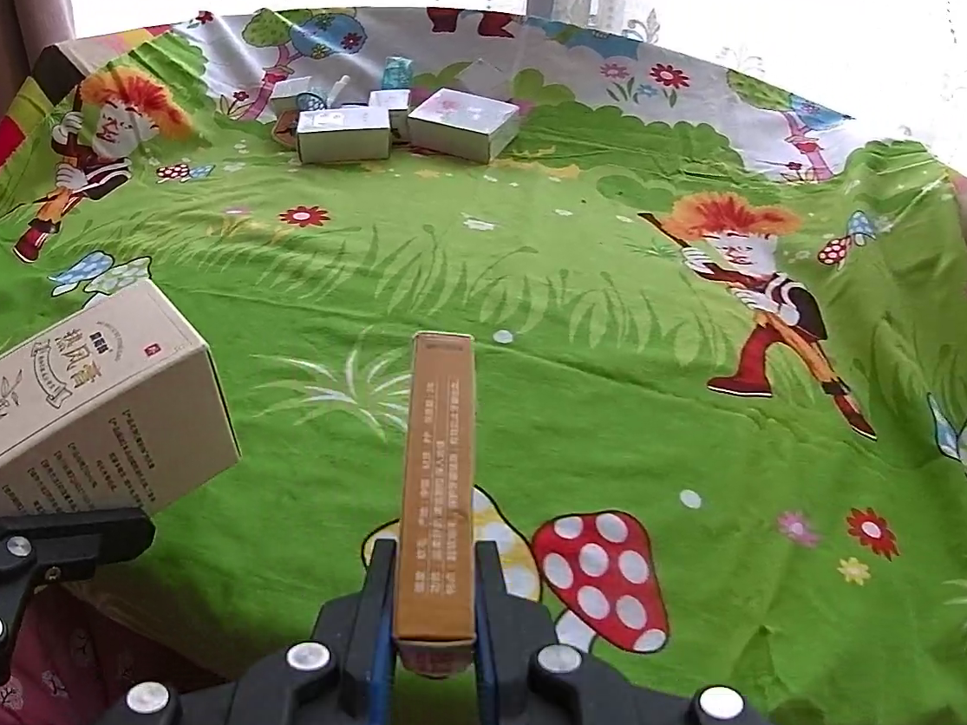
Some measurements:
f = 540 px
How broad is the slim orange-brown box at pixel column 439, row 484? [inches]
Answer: 0.6 in
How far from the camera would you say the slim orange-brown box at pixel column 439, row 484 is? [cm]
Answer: 10.9 cm
